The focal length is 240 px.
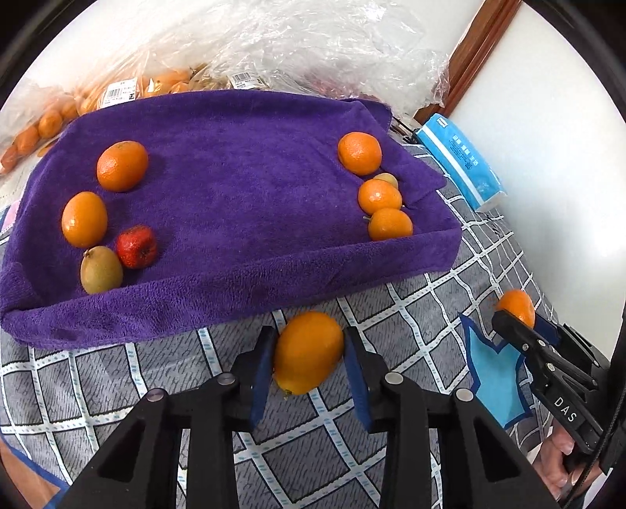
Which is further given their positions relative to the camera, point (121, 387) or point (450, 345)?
point (450, 345)

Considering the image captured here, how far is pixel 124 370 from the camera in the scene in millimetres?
88

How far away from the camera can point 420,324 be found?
157mm

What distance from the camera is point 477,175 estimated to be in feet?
0.810

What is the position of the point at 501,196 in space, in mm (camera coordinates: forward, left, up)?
(253, -281, 109)

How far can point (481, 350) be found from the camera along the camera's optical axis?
163 millimetres

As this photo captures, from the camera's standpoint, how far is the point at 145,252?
105 mm

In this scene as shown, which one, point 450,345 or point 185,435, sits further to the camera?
point 450,345

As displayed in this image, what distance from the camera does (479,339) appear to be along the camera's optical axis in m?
0.168

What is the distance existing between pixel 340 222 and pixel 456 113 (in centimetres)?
54.9

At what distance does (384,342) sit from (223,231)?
0.400ft

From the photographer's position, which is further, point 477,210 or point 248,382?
point 477,210

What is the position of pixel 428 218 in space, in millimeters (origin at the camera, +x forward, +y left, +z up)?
(196, -109, 49)

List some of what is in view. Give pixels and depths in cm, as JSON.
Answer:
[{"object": "purple towel-lined tray", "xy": [243, 176], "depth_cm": 16.8}, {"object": "red fruit", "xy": [137, 246], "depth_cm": 9.9}, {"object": "small yellowish fruit", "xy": [387, 179], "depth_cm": 19.1}, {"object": "oval orange", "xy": [308, 354], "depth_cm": 9.7}, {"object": "greenish-brown fruit", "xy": [101, 269], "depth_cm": 8.5}]

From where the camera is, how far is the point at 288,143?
0.204 meters

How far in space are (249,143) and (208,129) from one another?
4.6 centimetres

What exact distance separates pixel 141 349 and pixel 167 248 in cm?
5.9

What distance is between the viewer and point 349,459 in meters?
0.100
